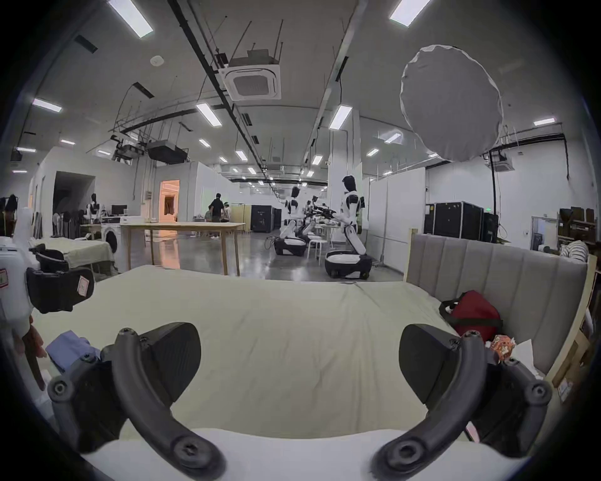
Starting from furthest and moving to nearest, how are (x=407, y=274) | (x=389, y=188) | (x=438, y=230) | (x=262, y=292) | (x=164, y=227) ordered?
1. (x=438, y=230)
2. (x=389, y=188)
3. (x=164, y=227)
4. (x=407, y=274)
5. (x=262, y=292)

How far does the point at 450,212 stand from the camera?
3.018 meters

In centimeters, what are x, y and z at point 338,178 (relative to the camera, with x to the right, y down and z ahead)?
(129.3, -210.4, 575.2)

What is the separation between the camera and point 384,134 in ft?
19.860

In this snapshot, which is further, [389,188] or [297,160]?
[297,160]

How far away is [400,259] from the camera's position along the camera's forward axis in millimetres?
2739

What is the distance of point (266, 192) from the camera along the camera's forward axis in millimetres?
7855

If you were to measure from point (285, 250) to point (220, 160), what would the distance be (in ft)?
21.236

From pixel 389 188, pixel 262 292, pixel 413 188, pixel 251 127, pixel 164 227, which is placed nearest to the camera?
pixel 262 292

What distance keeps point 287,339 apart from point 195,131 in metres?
9.169

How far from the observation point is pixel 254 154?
22.531 feet

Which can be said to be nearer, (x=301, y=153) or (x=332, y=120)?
(x=332, y=120)

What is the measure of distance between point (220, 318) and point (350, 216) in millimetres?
2163

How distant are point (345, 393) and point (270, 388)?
173mm

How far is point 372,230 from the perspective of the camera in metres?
3.702

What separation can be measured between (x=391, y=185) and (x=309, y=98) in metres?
4.265

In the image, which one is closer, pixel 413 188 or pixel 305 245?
pixel 413 188

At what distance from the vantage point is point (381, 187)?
3.329m

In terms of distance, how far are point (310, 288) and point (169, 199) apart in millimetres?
7933

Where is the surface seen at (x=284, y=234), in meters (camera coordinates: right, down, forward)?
(-0.363, -0.130, 3.939)

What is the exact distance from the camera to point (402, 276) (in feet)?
8.542

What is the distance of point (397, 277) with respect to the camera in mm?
2558

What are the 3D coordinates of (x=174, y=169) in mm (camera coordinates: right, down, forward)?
(-5248, -2944, 5777)
